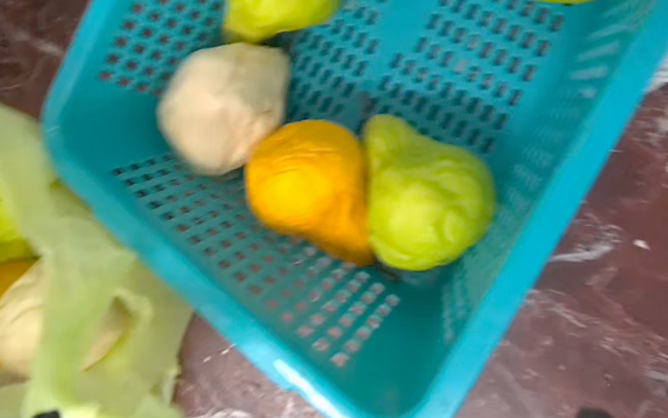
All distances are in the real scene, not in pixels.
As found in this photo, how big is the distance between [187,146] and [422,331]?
163mm

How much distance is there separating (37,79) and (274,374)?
331 millimetres

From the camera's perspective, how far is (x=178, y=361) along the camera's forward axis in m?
0.428

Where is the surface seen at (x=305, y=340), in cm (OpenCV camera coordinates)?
(-1.4, 5.6, 29.4)

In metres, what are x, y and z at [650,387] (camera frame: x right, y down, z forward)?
(0.163, 0.083, 0.328)

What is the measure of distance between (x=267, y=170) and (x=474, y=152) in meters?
0.122

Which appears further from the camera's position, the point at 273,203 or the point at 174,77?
the point at 174,77

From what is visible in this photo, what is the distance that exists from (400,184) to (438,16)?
0.387 feet

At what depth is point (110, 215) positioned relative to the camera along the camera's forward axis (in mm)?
315

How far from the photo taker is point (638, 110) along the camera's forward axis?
0.320 meters

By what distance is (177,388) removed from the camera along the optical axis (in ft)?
1.410

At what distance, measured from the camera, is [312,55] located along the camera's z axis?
1.243ft

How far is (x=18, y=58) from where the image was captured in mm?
475

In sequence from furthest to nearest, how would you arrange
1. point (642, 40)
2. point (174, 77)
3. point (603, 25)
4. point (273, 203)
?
point (174, 77), point (273, 203), point (603, 25), point (642, 40)

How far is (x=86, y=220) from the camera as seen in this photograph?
31.5 cm

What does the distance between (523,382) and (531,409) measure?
0.013 metres

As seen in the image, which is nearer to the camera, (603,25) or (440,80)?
(603,25)

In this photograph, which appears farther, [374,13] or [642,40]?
[374,13]

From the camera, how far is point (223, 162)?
351 mm

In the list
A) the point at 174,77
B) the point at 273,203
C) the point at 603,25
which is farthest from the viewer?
the point at 174,77

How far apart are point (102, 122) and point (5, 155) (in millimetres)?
66

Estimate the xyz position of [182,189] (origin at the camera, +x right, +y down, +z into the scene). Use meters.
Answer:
(-0.091, -0.013, 0.351)

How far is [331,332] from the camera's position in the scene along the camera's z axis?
0.310 meters
